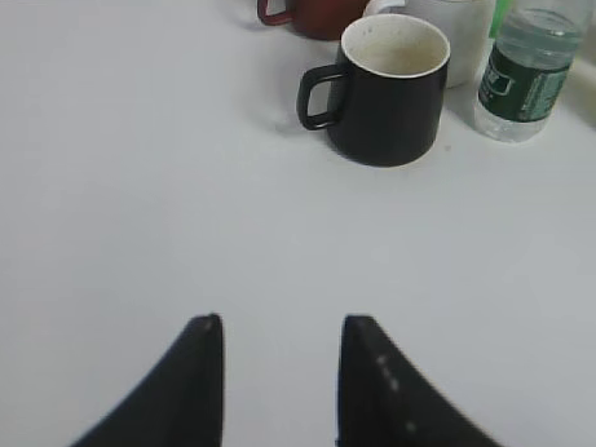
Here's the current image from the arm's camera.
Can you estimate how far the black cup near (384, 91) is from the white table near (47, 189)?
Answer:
around 26.0cm
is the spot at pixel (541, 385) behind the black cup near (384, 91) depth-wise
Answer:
no
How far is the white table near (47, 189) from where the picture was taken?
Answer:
around 47.2cm
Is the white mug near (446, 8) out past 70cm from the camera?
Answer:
no
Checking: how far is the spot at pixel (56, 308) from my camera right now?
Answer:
around 40.5cm
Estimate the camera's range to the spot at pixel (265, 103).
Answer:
around 55.0cm
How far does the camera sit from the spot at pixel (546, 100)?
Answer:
around 50.0cm
